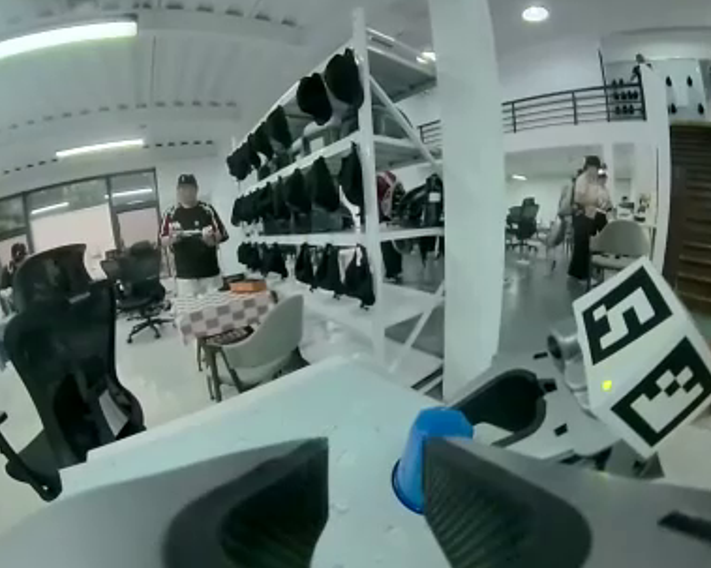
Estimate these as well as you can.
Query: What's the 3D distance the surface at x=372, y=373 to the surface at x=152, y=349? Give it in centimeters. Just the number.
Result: 325.8
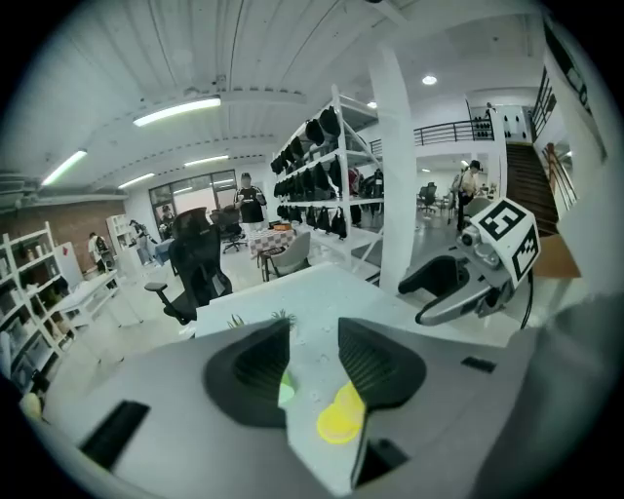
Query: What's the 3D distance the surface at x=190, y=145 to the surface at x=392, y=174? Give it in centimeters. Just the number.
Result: 441.7
